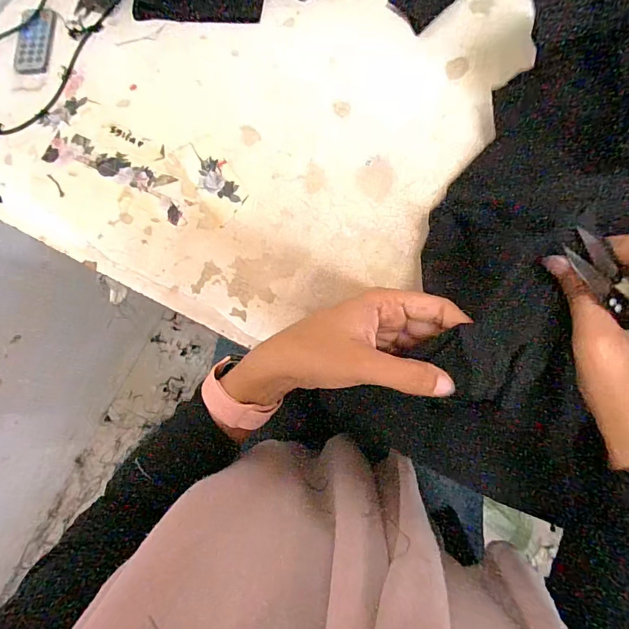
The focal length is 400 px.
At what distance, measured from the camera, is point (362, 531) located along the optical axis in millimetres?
236

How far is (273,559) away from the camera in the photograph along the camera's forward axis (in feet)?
0.647

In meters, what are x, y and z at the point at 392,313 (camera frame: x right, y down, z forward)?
(0.050, -0.001, 0.259)

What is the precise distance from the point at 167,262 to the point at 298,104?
0.221 meters

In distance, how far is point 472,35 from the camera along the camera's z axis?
17.48 inches

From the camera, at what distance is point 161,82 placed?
45.1 cm

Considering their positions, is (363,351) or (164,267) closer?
(363,351)

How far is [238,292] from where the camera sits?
40.4 cm

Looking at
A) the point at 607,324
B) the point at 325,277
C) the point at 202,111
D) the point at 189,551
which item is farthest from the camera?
the point at 202,111

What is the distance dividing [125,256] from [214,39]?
27.3cm

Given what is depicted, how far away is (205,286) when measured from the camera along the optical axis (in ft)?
1.336

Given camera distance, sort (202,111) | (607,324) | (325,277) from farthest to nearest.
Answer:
1. (202,111)
2. (325,277)
3. (607,324)

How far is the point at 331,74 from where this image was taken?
444 millimetres

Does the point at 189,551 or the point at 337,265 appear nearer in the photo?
the point at 189,551

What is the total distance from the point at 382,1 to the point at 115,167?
348 millimetres

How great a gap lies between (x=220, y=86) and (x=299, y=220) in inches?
7.28

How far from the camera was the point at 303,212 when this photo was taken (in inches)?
16.46

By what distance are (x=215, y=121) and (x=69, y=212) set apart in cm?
18.7

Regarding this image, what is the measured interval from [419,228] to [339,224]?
0.079 meters

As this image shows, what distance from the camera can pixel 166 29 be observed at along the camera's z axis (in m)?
0.467

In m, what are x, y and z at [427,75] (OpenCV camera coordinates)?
(0.121, -0.257, 0.441)

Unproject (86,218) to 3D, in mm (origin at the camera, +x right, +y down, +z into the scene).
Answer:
(-244, -103, 422)

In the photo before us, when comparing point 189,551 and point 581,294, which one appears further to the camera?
point 581,294
